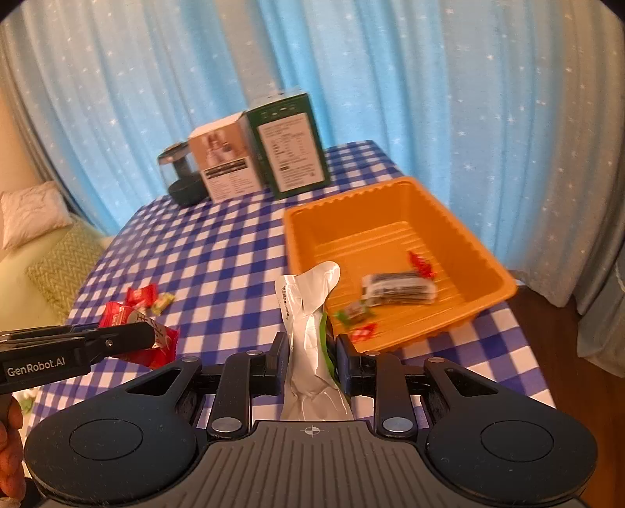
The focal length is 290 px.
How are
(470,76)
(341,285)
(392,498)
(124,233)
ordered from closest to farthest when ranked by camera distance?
(392,498)
(341,285)
(470,76)
(124,233)

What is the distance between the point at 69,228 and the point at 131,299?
45.15 inches

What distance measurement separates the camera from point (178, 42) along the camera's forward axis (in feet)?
2.050

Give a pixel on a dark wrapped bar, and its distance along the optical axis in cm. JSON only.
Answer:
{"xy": [399, 289], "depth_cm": 32.2}

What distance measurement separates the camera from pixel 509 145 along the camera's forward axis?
2.199ft

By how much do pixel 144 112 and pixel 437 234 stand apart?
1.056 metres

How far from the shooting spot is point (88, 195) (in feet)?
3.871

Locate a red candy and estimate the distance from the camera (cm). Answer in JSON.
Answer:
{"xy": [422, 265], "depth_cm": 31.4}

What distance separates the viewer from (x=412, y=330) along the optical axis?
23.5 centimetres

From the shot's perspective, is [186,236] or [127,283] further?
[186,236]

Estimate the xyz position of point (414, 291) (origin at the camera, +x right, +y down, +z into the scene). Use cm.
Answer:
(11.7, 2.3, 31.8)

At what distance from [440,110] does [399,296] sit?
0.652m

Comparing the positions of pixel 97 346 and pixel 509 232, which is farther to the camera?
pixel 509 232

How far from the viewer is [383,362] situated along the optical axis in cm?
8.9

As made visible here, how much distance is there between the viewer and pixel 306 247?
0.420m

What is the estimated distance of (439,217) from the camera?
0.345 metres

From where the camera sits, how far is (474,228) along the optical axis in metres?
0.889

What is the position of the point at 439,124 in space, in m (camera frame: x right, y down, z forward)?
(0.369, -0.420, 0.710)

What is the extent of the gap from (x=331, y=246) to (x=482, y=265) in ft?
0.755
